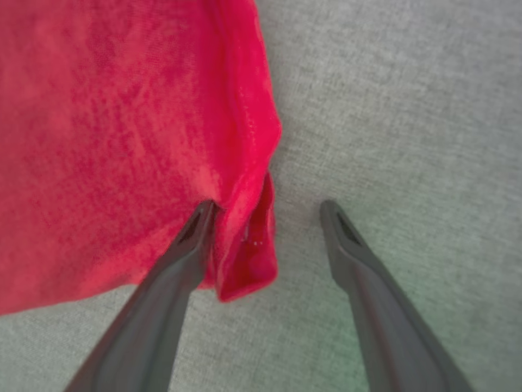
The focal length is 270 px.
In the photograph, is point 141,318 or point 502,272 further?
point 502,272

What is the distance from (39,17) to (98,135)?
0.056 m

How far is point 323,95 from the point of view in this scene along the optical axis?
0.091m

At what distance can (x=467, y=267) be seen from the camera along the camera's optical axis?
0.087 m

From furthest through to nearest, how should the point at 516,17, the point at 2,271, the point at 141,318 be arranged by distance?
1. the point at 2,271
2. the point at 516,17
3. the point at 141,318

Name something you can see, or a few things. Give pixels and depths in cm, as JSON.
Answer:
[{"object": "hem", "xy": [247, 256], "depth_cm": 9.5}]

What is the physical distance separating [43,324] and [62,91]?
101mm

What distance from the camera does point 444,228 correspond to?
0.087 m

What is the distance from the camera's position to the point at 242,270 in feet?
0.313

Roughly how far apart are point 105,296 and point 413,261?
119 mm

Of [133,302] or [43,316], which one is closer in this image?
[133,302]

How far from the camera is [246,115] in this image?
93 millimetres

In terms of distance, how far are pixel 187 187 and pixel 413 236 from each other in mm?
82

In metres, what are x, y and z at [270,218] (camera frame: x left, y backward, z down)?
(-0.003, -0.094, 0.008)

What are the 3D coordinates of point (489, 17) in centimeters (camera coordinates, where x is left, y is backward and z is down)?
(-7.8, -8.5, -6.1)

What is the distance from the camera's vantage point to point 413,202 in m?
0.088

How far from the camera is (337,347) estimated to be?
0.311 feet

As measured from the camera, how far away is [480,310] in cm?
8.7
